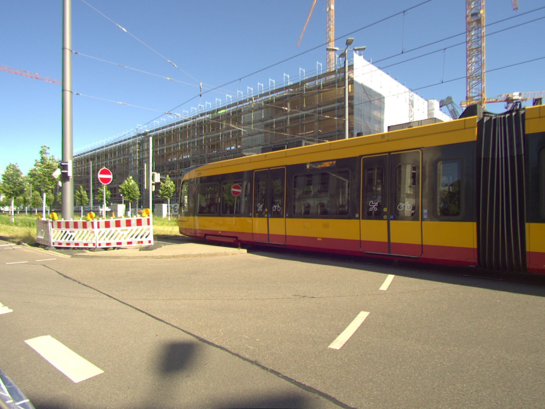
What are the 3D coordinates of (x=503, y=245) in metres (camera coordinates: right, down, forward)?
(4.37, 0.76, 6.54)

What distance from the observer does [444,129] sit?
7523 millimetres

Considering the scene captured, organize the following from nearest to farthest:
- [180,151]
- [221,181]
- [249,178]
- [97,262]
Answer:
[97,262] → [249,178] → [221,181] → [180,151]

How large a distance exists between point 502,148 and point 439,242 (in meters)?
2.17

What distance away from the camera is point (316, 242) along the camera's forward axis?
965 centimetres

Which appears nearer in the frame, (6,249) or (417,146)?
(417,146)

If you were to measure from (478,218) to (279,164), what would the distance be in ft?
18.7

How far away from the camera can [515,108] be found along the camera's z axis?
21.2 feet

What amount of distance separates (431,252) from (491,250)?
113 centimetres

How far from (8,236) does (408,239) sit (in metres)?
19.2

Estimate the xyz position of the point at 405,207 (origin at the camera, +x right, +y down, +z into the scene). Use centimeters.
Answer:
(313, 7, 808)

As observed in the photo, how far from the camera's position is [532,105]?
6300 millimetres

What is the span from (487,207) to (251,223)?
22.7 feet

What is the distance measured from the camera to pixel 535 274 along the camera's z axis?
6.31 metres

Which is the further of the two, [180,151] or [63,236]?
[180,151]

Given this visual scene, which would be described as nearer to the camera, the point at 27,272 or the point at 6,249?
the point at 27,272

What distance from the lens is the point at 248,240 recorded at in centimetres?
1172

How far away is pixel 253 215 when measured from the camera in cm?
1156

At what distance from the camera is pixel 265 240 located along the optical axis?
1110 cm

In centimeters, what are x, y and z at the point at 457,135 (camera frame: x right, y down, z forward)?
(390, -142, 726)

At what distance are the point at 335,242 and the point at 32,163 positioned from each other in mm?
22272

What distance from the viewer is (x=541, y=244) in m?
6.15

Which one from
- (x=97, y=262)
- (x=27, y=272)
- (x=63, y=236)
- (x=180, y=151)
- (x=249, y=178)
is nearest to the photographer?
(x=27, y=272)
